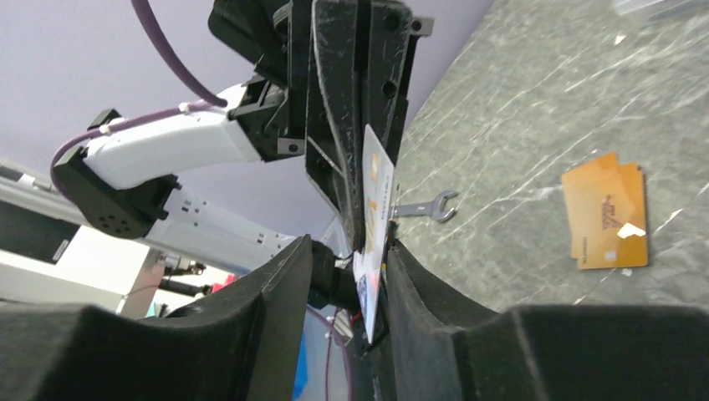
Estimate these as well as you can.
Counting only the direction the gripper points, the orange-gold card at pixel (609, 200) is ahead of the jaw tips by 13 cm.
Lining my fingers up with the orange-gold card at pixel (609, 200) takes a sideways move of 23 cm to the right.
